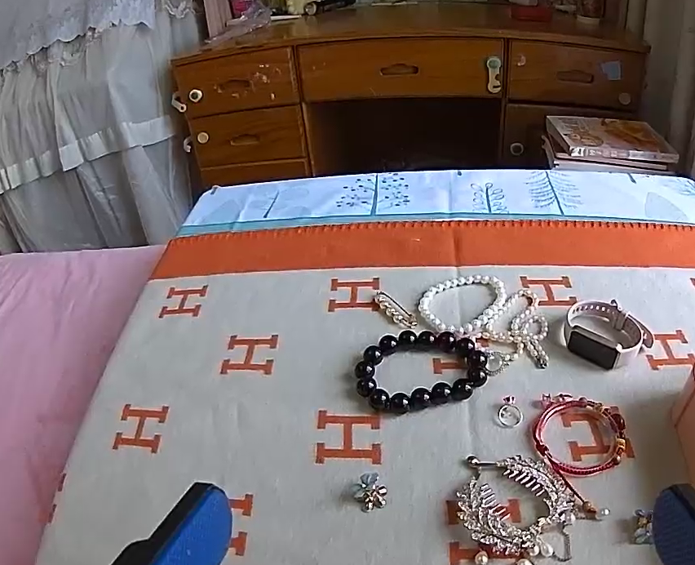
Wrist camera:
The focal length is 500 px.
the small flower earring @ (369, 493) or the smartwatch @ (604, 336) nearer to camera
Reply in plain English.
Looks like the small flower earring.
Say which is nearer to the lens: the silver leaf hair comb @ (511, 512) or pixel (447, 88). Reply in plain English.
The silver leaf hair comb @ (511, 512) is closer to the camera.
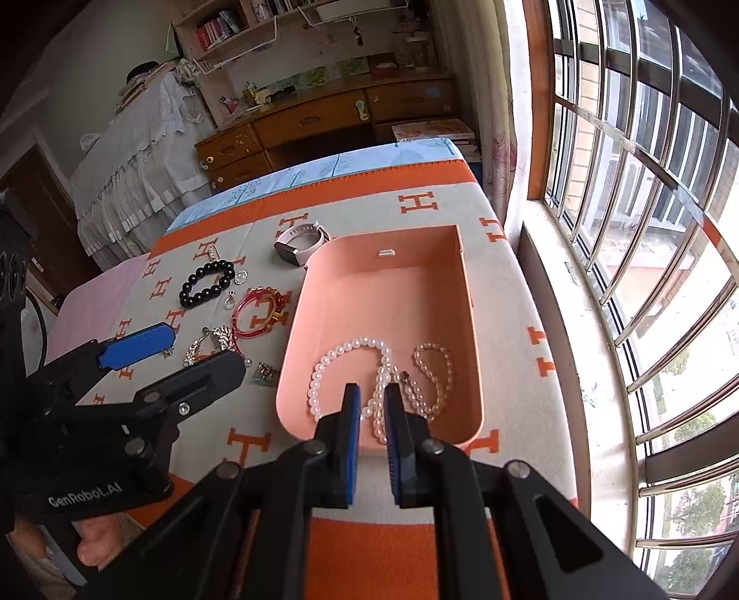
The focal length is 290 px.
the white watch @ (300, 240) or the silver leaf comb @ (210, 344) nearer to camera
Reply in plain English.
Looks like the silver leaf comb.
Say which is nearer to the lens: pixel (228, 494) or the pink box @ (443, 296). Reply in plain English.
Pixel (228, 494) is closer to the camera.
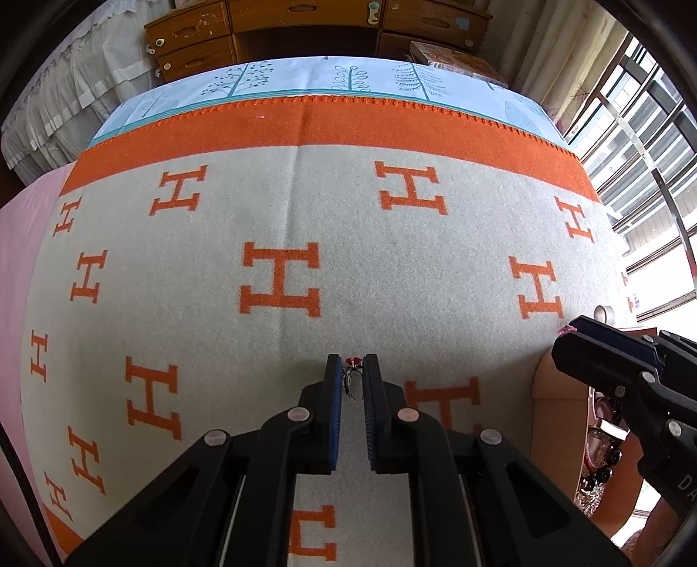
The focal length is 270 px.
pixel (399, 257) or the red stone @ (353, 362) nearer to camera
Reply in plain English.
Looks like the red stone @ (353, 362).
Say which is nearer to the lens: the pink jewelry box @ (562, 418) or pixel (457, 99). Reply in plain English.
The pink jewelry box @ (562, 418) is closer to the camera.
